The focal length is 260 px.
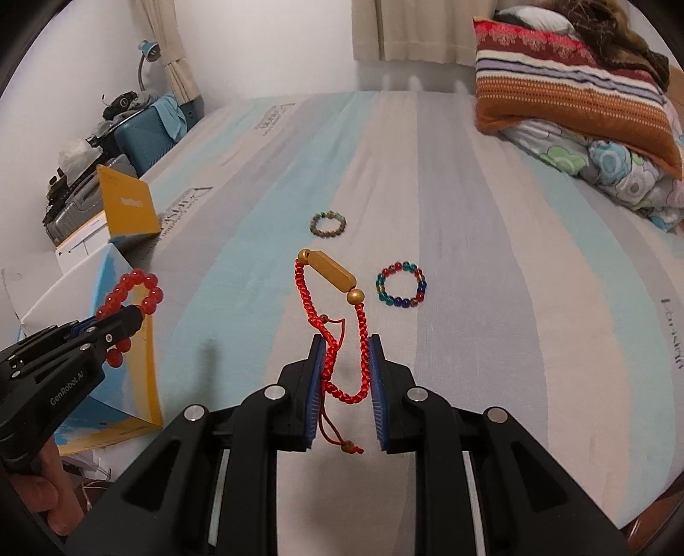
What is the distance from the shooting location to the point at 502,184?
458 millimetres

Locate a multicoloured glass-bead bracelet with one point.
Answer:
(401,284)

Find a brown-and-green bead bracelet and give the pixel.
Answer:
(328, 224)

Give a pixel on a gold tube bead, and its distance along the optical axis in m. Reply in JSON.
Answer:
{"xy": [331, 271], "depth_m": 0.126}

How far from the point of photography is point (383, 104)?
0.79m

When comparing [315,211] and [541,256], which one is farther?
[315,211]

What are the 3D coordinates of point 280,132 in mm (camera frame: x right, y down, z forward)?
(-221, -471, 736)

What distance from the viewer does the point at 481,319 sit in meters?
0.27

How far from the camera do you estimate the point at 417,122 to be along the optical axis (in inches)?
26.78

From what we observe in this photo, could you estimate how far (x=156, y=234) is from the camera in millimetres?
454

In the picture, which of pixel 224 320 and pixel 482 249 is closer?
pixel 224 320

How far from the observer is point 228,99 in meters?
0.99

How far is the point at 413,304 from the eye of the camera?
288 mm

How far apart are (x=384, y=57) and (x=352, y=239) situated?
0.85 m

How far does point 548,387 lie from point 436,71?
115.3cm

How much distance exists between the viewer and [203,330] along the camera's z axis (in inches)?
11.49

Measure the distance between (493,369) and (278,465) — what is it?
230 millimetres

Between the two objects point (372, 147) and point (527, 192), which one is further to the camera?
point (372, 147)

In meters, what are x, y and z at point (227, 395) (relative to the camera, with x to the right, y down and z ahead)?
(-0.130, 0.124, 0.239)

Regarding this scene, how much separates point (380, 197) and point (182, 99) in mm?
1181
